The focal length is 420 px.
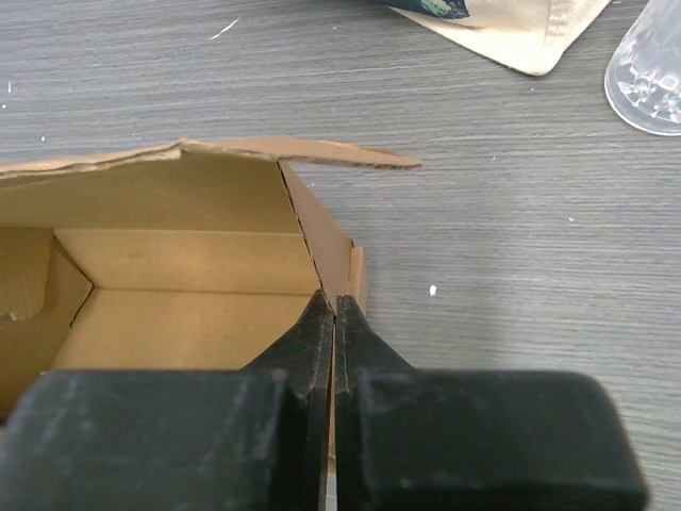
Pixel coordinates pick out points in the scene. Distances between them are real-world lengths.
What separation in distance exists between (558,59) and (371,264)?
154mm

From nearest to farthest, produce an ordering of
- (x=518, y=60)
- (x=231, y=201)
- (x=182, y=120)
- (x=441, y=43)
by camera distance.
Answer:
(x=231, y=201), (x=518, y=60), (x=441, y=43), (x=182, y=120)

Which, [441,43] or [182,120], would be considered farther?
[182,120]

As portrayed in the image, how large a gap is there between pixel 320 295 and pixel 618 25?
0.246 meters

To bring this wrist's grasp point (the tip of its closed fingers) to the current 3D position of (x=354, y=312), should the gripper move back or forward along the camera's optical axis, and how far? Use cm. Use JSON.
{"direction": "back", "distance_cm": 2.5}

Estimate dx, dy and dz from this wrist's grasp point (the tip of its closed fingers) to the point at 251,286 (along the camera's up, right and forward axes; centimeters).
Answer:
(0.1, -4.6, 7.8)

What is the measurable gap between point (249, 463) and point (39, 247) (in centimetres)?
23.2

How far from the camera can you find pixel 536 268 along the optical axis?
0.708ft

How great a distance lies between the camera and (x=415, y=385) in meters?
0.034

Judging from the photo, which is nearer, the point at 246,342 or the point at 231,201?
the point at 231,201

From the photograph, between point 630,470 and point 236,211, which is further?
point 236,211

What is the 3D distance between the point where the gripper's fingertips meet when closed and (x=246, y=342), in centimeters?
9.4

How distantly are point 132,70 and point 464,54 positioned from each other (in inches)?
9.39

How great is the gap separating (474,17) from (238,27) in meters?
0.164

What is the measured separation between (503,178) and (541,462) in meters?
0.223

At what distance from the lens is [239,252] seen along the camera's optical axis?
20.9 cm

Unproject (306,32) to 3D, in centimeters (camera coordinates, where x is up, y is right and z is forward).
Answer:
(15.3, -2.4, 28.5)

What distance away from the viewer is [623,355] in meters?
0.198

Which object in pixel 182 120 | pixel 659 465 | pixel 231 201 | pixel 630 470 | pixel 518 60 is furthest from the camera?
pixel 182 120

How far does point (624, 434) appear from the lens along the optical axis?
0.033m

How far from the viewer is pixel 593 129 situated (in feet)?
0.750

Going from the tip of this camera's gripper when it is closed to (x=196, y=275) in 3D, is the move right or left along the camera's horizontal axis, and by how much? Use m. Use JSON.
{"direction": "left", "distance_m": 0.076}

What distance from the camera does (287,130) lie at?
268 mm

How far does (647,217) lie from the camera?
0.693 feet

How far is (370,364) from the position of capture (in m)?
0.086

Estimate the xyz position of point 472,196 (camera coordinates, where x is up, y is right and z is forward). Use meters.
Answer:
(0.033, 0.073, 0.232)

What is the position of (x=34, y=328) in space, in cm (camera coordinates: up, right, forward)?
(-3.9, -16.4, 22.0)
